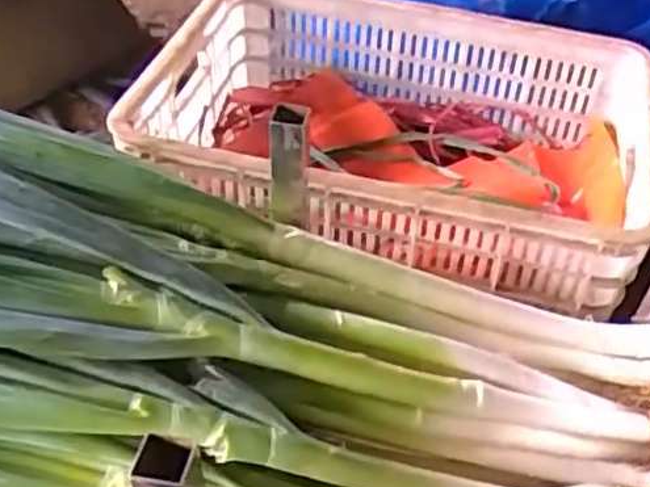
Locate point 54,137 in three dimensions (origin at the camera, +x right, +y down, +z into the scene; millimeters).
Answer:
(-189, -75, 591)

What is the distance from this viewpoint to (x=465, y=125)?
0.989m

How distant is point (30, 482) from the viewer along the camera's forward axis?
46.2 centimetres

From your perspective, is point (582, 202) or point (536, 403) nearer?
point (536, 403)

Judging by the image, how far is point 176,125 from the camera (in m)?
0.886

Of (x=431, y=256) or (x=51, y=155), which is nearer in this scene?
(x=51, y=155)

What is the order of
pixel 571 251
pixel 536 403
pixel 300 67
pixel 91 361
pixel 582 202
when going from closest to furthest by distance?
pixel 91 361 → pixel 536 403 → pixel 571 251 → pixel 582 202 → pixel 300 67

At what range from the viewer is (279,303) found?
1.909 ft

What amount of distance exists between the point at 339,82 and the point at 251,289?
0.459 m

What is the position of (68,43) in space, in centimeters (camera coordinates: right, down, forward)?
(-36.8, -28.9, 121.1)

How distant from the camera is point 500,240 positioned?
2.410 ft

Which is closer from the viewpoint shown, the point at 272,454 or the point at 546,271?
the point at 272,454

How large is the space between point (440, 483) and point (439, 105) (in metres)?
0.558

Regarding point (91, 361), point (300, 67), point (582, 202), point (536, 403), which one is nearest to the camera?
point (91, 361)

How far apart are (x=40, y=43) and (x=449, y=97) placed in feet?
1.967

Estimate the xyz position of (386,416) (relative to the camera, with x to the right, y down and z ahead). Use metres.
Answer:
(0.043, 0.119, 0.558)

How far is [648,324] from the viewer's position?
621mm

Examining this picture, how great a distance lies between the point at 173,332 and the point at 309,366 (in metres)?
0.090

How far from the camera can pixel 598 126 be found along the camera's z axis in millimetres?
953

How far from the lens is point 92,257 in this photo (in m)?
0.531

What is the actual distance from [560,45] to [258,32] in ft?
1.183

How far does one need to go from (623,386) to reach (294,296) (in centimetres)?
26.9

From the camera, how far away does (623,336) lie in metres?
0.623
